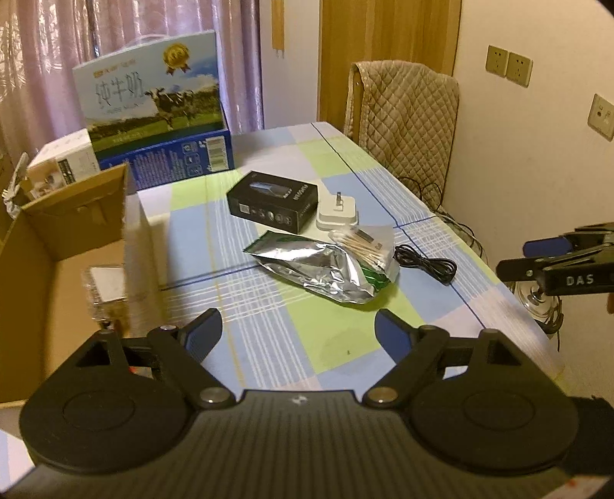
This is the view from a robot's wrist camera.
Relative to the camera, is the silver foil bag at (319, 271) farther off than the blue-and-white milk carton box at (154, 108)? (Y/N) N
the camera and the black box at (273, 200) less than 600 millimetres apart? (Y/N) Y
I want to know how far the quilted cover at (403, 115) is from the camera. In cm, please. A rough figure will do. 75 centimetres
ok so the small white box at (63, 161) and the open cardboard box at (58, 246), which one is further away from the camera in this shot the small white box
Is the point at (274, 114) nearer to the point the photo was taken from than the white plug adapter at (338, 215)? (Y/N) N
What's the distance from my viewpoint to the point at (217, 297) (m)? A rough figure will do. 0.35 metres
